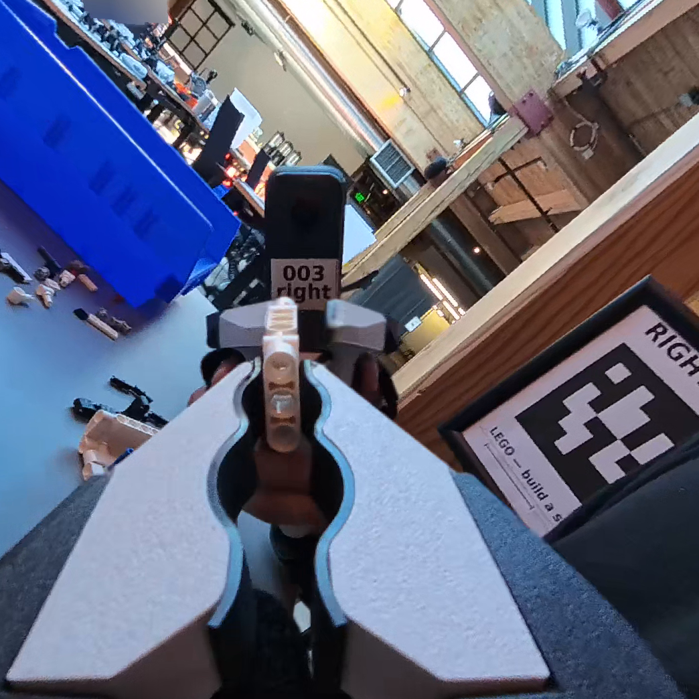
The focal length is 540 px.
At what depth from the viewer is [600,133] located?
17.987 feet

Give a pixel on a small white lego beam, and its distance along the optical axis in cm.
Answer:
[281,375], 12.3 cm

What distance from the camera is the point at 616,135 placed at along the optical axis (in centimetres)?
547.2

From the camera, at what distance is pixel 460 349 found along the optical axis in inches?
34.34

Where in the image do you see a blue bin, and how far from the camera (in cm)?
[50,111], 42.3 cm

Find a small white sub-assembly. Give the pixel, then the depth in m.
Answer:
[112, 431], 0.270 m

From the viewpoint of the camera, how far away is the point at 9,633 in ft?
0.195

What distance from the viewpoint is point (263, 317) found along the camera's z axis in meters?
0.191

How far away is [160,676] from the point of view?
2.28 inches

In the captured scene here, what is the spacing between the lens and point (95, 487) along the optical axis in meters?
0.086

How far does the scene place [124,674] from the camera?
0.184 feet
